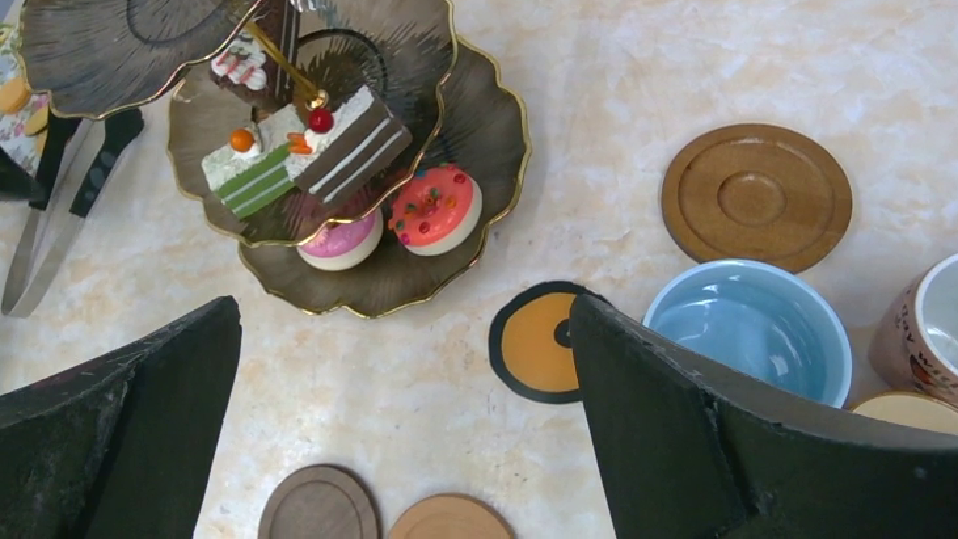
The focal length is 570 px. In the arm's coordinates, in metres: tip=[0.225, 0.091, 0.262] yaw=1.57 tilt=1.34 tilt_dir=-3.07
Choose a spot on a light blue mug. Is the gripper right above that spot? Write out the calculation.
Light blue mug: at (737, 310)
Spot straight below the gripper: (533, 425)
Gap right in the picture ≈ 0.130 m
Gap up in the picture ≈ 0.057 m
Picture right, in the arm's axes = (cos(yaw), sin(yaw)) = (cos(1.57), sin(1.57)) = (0.001, 1.000)
Picture up, in the arm's axes = (-sin(yaw), cos(yaw)) = (-1.000, 0.001)
Move = gap right * picture right + gap up * picture up = 0.130 * (0.001, 1.000) + 0.057 * (-1.000, 0.001) = (-0.057, 0.130) m
New position = tip + move = (0.225, 0.091) + (-0.057, 0.130) = (0.168, 0.221) m
Distance to move = sqrt((-0.057)^2 + 0.130^2) = 0.142 m
Lined up (within 0.02 m)? 0.142 >= 0.02, so no
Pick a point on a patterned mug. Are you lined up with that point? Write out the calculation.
Patterned mug: at (923, 342)
Spot straight below the gripper: (533, 425)
Gap right in the picture ≈ 0.185 m
Gap up in the picture ≈ 0.016 m
Picture right, in the arm's axes = (cos(yaw), sin(yaw)) = (cos(1.57), sin(1.57)) = (0.001, 1.000)
Picture up, in the arm's axes = (-sin(yaw), cos(yaw)) = (-1.000, 0.001)
Move = gap right * picture right + gap up * picture up = 0.185 * (0.001, 1.000) + 0.016 * (-1.000, 0.001) = (-0.016, 0.185) m
New position = tip + move = (0.225, 0.091) + (-0.016, 0.185) = (0.209, 0.276) m
Distance to move = sqrt((-0.016)^2 + 0.185^2) = 0.186 m
Lined up (within 0.02 m)? 0.186 >= 0.02, so no
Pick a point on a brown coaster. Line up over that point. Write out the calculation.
Brown coaster: at (756, 190)
Spot straight below the gripper: (533, 425)
Gap right in the picture ≈ 0.161 m
Gap up in the picture ≈ 0.138 m
Picture right, in the arm's axes = (cos(yaw), sin(yaw)) = (cos(1.57), sin(1.57)) = (0.001, 1.000)
Picture up, in the arm's axes = (-sin(yaw), cos(yaw)) = (-1.000, 0.001)
Move = gap right * picture right + gap up * picture up = 0.161 * (0.001, 1.000) + 0.138 * (-1.000, 0.001) = (-0.138, 0.161) m
New position = tip + move = (0.225, 0.091) + (-0.138, 0.161) = (0.087, 0.252) m
Distance to move = sqrt((-0.138)^2 + 0.161^2) = 0.212 m
Lined up before moving (within 0.02 m)? 0.212 >= 0.02, so no
